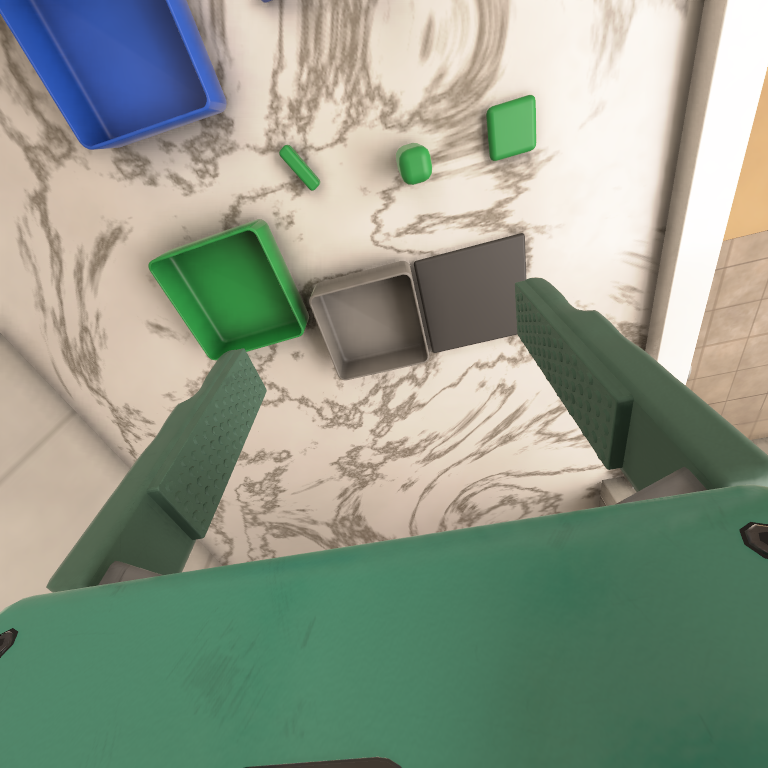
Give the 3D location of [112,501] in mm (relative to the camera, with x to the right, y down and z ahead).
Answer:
(-65, 28, 89)

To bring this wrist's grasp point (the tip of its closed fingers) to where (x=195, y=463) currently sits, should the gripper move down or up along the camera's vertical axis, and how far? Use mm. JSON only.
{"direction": "down", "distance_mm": 39}

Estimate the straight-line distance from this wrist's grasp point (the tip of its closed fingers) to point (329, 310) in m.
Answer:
0.382

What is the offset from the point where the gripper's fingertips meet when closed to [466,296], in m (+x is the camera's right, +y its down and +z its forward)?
(0.112, -0.101, 0.350)

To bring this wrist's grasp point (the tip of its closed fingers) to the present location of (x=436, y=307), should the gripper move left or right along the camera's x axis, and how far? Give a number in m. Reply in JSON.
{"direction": "right", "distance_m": 0.073}

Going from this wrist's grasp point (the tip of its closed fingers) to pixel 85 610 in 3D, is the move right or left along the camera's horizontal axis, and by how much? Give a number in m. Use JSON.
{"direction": "left", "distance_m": 0.040}

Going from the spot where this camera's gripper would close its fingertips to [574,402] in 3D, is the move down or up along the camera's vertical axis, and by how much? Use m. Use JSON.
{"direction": "down", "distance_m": 0.022}

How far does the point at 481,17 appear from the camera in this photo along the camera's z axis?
347mm

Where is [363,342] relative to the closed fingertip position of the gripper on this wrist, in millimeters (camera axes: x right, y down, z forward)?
(-28, -44, 394)

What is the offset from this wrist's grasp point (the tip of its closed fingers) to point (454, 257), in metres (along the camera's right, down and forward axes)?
(0.091, -0.143, 0.321)

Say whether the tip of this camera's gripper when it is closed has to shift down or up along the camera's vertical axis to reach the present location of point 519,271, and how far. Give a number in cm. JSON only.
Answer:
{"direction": "up", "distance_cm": 12.9}

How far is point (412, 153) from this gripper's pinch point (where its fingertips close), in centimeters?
27.0

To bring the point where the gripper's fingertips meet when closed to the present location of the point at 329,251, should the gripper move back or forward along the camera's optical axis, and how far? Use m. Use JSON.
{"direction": "forward", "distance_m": 0.323}

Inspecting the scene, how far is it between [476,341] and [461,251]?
0.132 metres

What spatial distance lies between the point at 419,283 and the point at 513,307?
0.135 meters

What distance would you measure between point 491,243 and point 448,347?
0.497 feet

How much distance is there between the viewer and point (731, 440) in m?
0.061

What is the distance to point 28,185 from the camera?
42.2cm

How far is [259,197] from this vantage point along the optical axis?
0.432 meters

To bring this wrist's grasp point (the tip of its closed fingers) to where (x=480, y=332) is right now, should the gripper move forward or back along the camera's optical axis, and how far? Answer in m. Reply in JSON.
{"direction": "forward", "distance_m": 0.381}
